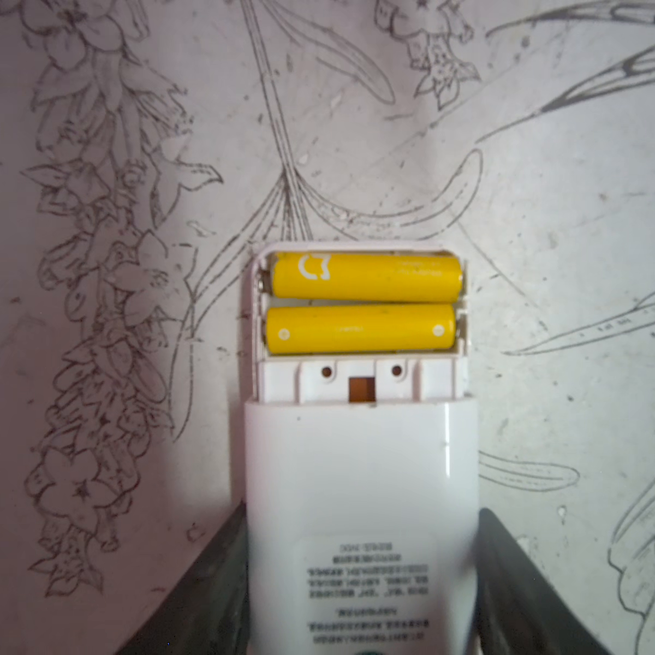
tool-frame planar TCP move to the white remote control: 0.0 cm to the left, 2.6 cm up.
